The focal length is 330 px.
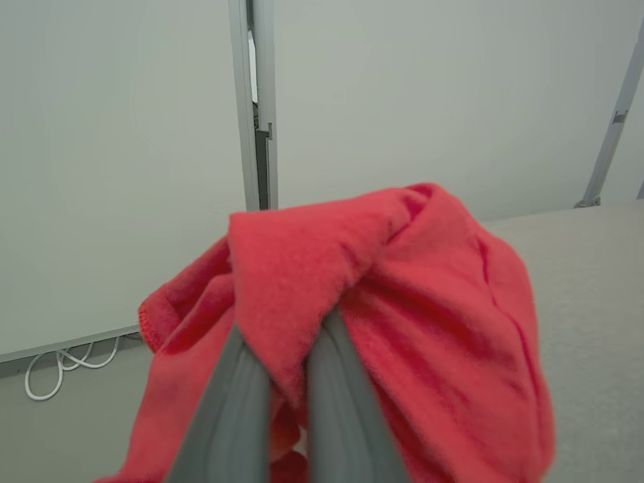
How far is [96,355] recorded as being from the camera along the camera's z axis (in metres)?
0.74

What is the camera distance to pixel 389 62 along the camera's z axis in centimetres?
69.3

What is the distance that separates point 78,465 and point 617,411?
74.7 cm

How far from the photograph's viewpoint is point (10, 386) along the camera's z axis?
646mm

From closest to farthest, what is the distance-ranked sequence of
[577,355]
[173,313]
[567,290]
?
[173,313]
[577,355]
[567,290]

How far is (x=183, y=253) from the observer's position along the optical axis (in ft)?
2.29

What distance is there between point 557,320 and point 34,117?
77.7 centimetres

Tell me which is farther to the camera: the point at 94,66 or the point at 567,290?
the point at 94,66

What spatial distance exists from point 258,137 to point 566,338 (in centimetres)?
58.4

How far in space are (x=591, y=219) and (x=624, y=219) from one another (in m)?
0.05

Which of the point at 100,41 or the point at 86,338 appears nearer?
the point at 100,41

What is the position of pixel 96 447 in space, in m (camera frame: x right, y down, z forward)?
(-0.411, 0.379, 0.553)

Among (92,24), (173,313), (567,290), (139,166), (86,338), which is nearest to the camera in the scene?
(173,313)

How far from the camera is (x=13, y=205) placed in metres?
0.53

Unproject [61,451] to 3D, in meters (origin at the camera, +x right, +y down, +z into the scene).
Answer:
(-0.474, 0.385, 0.540)

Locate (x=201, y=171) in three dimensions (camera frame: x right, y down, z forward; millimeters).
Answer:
(-243, -142, 642)

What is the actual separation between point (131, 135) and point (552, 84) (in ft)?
3.34

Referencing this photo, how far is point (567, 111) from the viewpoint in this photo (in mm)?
941

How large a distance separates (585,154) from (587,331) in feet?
3.25

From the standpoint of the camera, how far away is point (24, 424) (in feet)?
1.89

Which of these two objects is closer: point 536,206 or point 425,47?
point 425,47

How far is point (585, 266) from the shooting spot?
1.375 ft

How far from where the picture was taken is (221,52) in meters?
0.57
